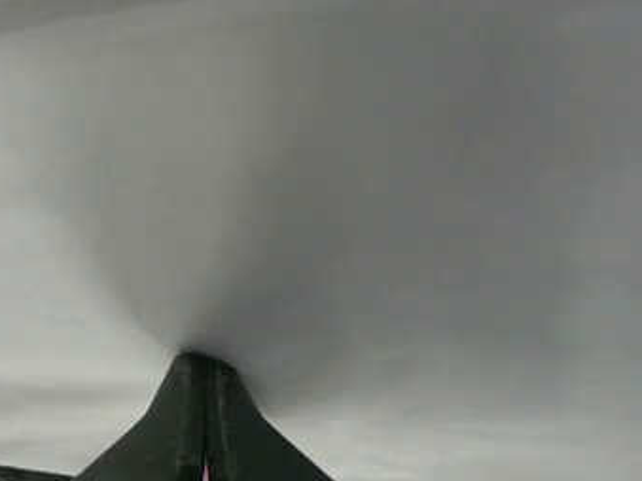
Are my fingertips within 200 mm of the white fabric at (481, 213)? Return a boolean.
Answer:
True
